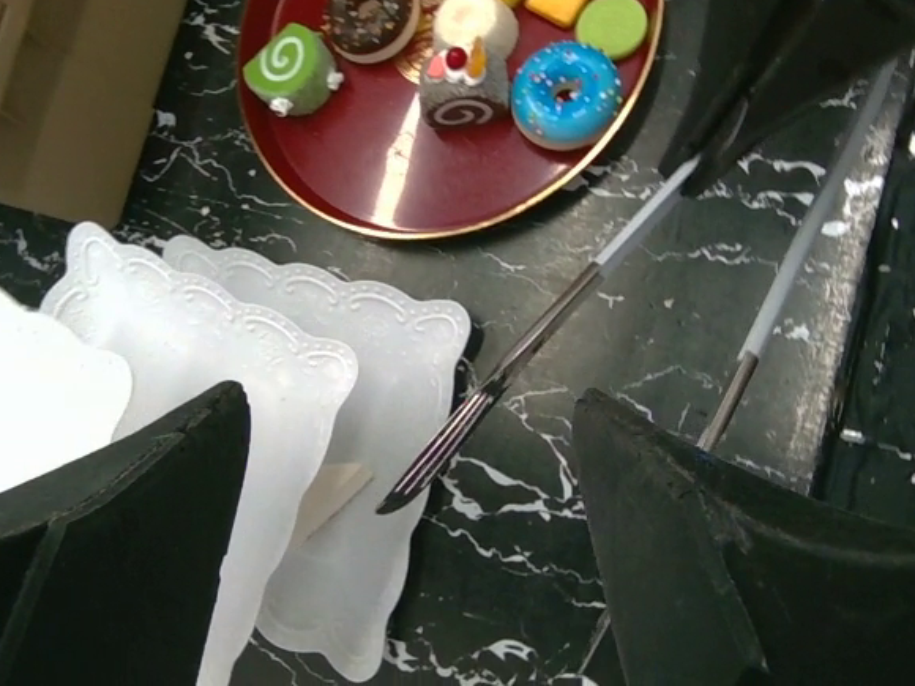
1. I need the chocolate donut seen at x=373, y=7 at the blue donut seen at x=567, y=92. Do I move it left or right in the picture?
right
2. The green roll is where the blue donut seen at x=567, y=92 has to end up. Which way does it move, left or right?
left
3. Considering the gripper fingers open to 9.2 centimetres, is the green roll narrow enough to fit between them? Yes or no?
yes
